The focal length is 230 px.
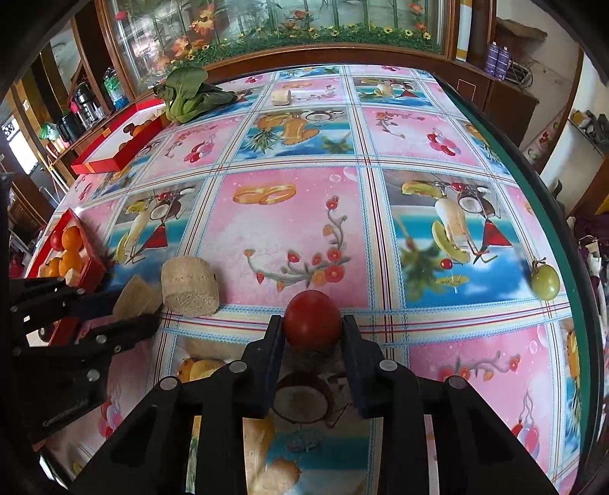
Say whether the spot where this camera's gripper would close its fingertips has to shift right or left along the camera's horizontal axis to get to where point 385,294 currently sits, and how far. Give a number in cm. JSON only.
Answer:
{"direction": "right", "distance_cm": 4.4}

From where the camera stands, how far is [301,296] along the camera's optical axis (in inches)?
4.49

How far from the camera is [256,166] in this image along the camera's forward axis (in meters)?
0.207

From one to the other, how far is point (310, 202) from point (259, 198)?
0.043 meters

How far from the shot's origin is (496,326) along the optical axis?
0.114 meters

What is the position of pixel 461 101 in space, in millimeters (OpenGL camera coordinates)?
(271, 291, -282)

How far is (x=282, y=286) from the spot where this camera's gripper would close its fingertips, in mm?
32

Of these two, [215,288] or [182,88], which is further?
[182,88]

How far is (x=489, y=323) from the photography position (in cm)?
11.6

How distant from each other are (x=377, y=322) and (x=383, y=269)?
0.035 metres

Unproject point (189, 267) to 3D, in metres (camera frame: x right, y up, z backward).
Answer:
(-0.070, -0.003, -0.123)

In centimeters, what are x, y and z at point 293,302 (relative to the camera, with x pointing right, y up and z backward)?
(-0.8, -2.0, -11.3)

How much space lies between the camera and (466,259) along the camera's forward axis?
140mm

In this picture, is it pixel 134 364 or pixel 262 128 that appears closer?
pixel 134 364

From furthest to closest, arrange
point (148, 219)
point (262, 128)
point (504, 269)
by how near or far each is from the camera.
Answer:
point (262, 128) → point (148, 219) → point (504, 269)

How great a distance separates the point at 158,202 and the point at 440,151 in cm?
30.2

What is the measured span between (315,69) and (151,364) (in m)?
0.534

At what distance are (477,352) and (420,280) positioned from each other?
0.061 meters

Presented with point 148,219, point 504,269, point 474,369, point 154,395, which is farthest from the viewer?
point 148,219

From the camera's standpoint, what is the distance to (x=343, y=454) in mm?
91

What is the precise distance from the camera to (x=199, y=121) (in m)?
0.299

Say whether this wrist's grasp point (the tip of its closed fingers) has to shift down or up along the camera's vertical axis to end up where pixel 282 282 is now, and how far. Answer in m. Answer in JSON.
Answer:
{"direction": "up", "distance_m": 0.024}

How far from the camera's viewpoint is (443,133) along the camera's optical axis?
225 millimetres

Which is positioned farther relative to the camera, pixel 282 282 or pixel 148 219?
pixel 148 219

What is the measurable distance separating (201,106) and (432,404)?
1.442 feet

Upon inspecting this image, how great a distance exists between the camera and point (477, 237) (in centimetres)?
14.8

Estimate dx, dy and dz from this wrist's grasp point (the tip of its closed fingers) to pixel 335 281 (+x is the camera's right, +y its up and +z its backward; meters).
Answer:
(0.014, 0.025, -0.013)
